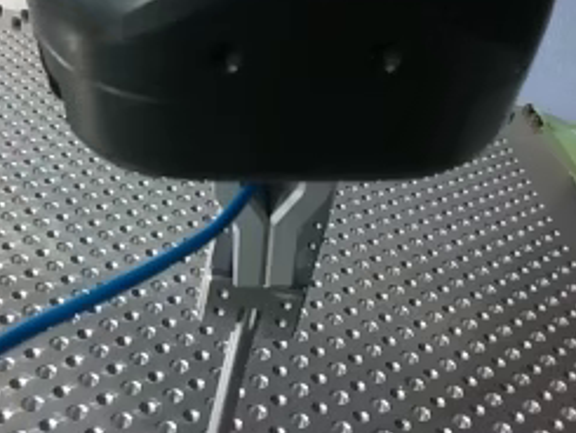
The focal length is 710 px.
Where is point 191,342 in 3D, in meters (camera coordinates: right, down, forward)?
(-0.050, 0.065, 0.365)

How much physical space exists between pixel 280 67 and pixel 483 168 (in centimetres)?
57.4

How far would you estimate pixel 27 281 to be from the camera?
1.224 ft

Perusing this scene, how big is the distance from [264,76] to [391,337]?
337 mm

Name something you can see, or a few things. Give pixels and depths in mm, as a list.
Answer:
- post [219,427]: 247 mm
- clip [248,302]: 210 mm

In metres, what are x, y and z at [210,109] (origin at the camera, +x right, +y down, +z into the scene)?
(-0.009, -0.013, 0.083)

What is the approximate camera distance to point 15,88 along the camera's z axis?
0.575 metres

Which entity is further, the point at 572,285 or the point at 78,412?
the point at 572,285

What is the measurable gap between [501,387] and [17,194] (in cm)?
30.7

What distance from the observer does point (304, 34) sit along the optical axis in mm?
78

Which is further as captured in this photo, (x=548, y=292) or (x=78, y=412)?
(x=548, y=292)

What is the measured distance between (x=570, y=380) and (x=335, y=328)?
5.10 inches

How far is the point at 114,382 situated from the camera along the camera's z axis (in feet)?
1.071

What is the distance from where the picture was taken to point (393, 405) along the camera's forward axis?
14.02 inches

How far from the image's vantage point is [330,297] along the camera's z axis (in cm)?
42.5

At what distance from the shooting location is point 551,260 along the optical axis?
0.516 m

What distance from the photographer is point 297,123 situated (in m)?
0.086

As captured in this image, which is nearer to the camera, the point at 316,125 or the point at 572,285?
the point at 316,125
